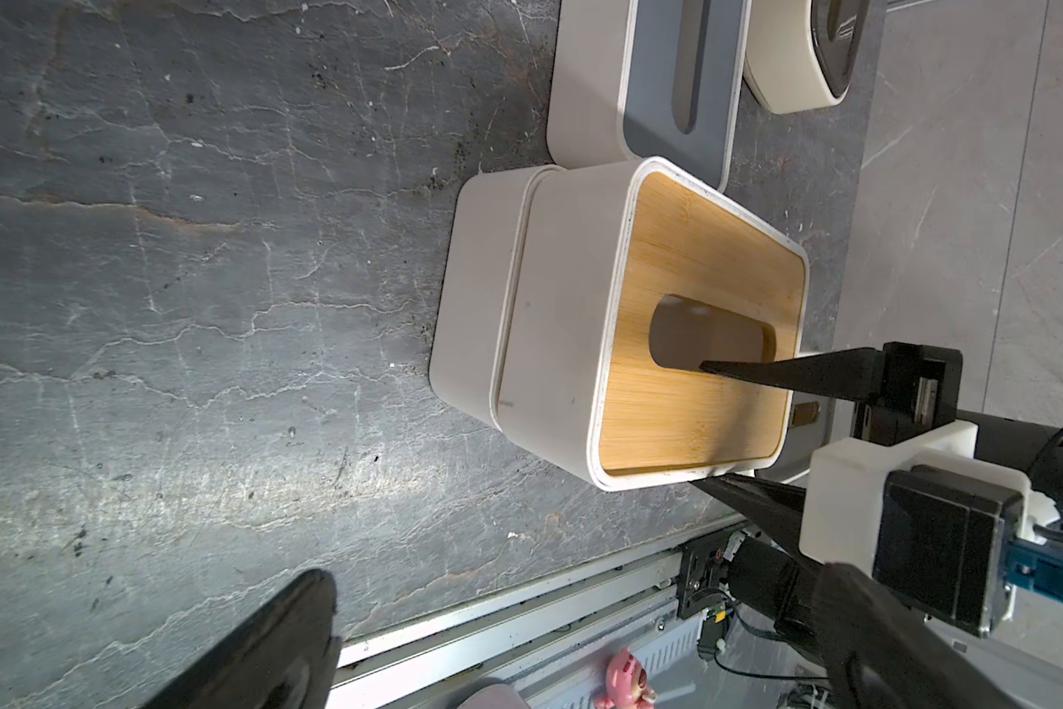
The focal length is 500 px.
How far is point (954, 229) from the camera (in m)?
0.704
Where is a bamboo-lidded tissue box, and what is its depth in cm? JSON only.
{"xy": [615, 277], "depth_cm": 18.3}
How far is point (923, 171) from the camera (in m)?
0.741
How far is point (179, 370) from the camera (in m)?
0.191
